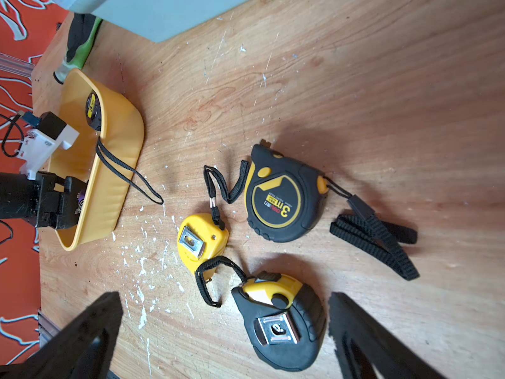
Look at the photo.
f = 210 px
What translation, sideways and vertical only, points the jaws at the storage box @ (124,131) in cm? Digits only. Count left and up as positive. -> [14.1, 2.0]
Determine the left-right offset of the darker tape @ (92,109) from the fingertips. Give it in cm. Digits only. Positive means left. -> 21.5
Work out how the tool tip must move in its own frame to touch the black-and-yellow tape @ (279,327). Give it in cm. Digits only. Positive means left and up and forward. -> [-3.8, -7.3, 3.6]
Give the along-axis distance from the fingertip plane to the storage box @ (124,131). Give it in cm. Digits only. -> 22.1
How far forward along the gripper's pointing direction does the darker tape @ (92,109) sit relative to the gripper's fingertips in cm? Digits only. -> 28.3
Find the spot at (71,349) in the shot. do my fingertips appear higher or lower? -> higher
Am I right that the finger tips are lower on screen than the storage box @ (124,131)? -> yes
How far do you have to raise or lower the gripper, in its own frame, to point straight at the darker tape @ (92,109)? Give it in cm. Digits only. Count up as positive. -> 3.7
